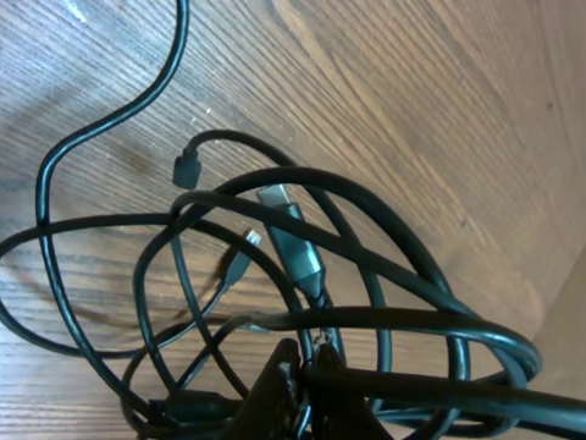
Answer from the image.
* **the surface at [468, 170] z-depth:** 43.6 cm
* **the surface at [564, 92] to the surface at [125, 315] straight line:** 59.0 cm
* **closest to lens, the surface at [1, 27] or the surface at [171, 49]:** The surface at [1, 27]
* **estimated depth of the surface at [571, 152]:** 60.5 cm
